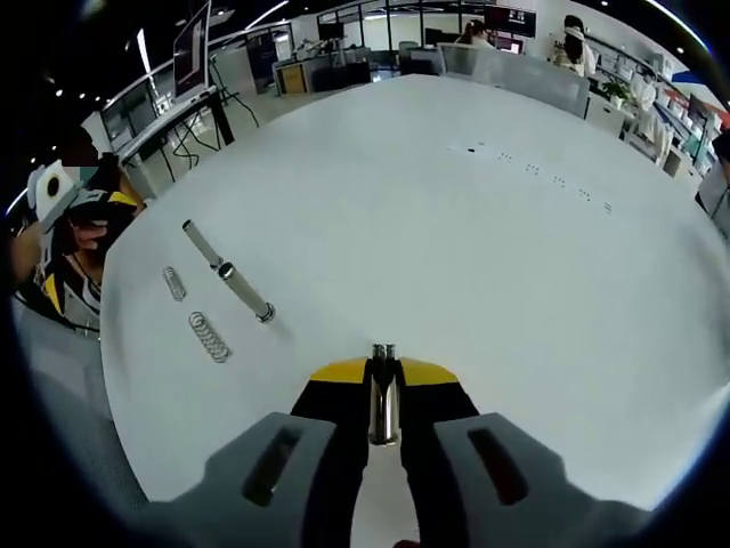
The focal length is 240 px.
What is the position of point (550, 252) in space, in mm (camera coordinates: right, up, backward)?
(172, 8, -194)

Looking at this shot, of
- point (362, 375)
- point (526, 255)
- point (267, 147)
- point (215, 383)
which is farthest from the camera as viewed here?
point (267, 147)

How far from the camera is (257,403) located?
0.129 meters

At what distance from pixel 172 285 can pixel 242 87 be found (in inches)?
231.44

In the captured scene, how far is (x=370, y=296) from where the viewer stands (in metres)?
0.181

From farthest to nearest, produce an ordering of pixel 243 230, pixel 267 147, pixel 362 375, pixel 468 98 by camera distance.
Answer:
pixel 468 98, pixel 267 147, pixel 243 230, pixel 362 375

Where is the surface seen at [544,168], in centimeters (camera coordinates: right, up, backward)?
(28.2, 15.4, -31.0)

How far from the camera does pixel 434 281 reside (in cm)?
18.5

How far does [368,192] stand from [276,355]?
0.201m

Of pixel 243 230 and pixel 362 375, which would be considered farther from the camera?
pixel 243 230

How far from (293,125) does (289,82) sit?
457.9cm

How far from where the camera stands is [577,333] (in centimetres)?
13.7

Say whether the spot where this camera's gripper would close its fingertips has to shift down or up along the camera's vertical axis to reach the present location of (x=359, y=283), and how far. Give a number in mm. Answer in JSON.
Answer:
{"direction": "up", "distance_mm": 44}

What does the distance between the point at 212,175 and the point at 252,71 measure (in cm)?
554.4

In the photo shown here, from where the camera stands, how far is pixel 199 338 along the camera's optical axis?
16.1cm

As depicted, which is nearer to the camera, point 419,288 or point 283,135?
point 419,288

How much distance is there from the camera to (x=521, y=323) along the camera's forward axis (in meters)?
0.152

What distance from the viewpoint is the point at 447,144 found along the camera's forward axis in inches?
14.31

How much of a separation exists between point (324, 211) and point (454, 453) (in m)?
0.247

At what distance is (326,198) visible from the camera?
274mm

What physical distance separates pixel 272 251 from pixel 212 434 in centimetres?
17.6

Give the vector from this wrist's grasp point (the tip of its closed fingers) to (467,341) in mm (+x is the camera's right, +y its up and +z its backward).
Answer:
(58, 7, -24)

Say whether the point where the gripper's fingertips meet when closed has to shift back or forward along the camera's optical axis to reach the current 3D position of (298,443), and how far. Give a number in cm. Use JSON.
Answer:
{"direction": "back", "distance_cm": 8.0}

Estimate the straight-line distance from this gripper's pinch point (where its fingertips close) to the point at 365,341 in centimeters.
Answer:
3.4

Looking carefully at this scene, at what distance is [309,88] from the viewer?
3.596 metres

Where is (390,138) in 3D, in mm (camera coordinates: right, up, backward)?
(26, 213, -386)

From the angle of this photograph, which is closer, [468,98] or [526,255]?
[526,255]
